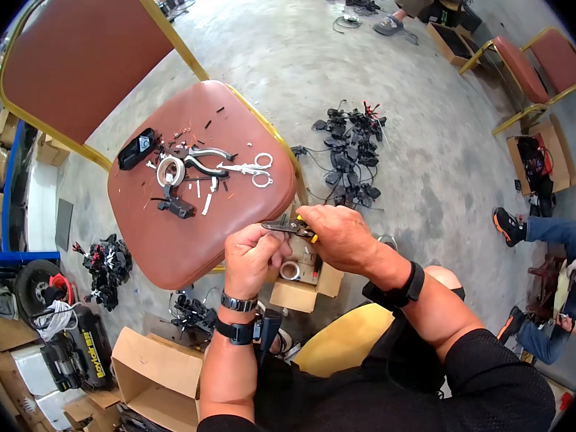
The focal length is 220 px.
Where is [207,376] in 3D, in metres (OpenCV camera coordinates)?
(-0.128, 0.257, 0.269)

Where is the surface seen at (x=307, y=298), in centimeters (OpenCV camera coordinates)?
(6.2, 26.2, 66.7)

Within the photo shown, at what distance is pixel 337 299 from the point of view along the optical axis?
764 millimetres

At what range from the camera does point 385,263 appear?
29.0 centimetres

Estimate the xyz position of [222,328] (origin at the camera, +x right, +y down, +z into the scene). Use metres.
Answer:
(-0.098, 0.168, 0.290)

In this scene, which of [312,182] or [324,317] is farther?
[312,182]

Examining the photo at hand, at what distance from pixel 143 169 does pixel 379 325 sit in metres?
0.69

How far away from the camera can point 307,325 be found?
0.74 meters

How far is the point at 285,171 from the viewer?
37.6cm

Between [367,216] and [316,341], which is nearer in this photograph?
[316,341]

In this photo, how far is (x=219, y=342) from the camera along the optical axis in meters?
0.28

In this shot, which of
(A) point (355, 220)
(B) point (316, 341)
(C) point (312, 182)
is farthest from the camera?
(C) point (312, 182)

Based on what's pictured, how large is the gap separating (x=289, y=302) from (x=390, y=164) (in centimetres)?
64.6

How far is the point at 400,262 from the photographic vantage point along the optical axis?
29.6 cm

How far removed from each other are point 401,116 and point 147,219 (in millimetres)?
1012

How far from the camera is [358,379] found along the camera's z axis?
37.7 cm

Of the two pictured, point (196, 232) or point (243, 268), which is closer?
point (243, 268)

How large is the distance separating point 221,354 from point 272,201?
0.27m

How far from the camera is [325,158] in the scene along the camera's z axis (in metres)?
0.84

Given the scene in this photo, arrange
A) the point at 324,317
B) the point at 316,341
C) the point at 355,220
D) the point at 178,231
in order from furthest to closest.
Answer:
the point at 324,317 > the point at 316,341 > the point at 178,231 > the point at 355,220

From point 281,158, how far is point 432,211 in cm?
74.3

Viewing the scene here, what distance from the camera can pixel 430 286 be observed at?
0.27m

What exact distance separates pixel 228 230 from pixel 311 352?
1.261ft
